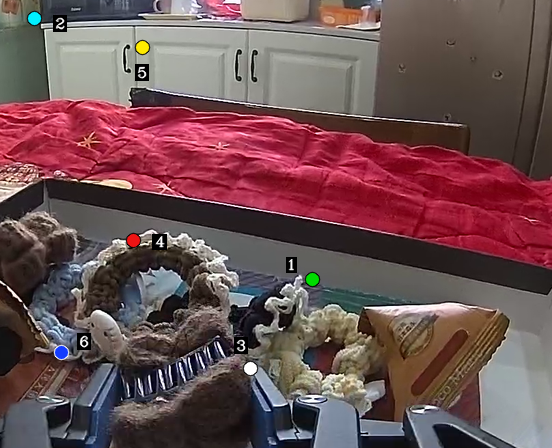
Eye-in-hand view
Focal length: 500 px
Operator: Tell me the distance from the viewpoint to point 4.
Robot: 0.233 m.
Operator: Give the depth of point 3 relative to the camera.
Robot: 0.127 m.
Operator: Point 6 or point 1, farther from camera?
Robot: Point 1.
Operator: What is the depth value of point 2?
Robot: 1.921 m.
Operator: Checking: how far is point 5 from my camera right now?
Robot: 1.796 m.
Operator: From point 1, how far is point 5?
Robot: 1.752 m.
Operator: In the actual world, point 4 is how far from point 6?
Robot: 0.063 m.
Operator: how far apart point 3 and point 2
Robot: 2.271 m.
